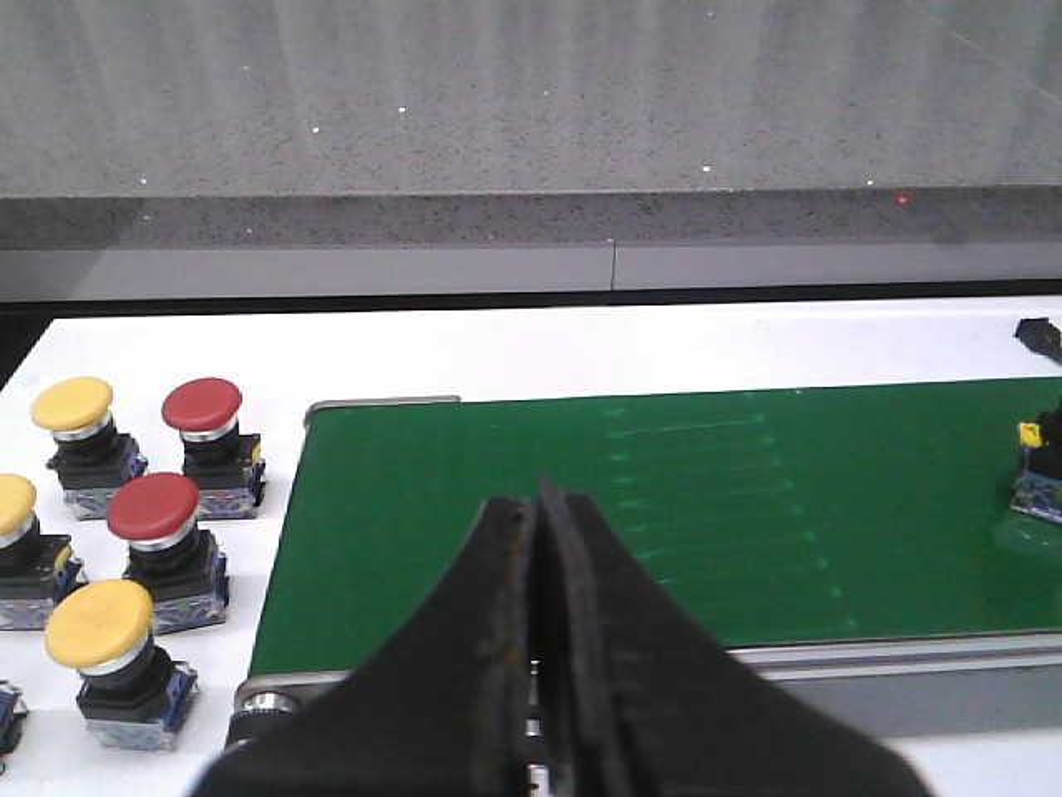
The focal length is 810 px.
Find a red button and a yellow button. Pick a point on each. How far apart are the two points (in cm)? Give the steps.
Red button: at (153, 505), depth ≈ 35.7 cm
Yellow button: at (105, 618), depth ≈ 31.2 cm
Difference in the image plane ≈ 3.5 cm
Depth difference = 35.7 - 31.2 = 4.5 cm
Total distance = √(difference in the image plane² + depth difference²) = √(3.5² + 4.5²) = 5.7 cm
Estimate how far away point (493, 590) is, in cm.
8.6
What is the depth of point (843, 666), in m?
0.314
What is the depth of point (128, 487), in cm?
36.5
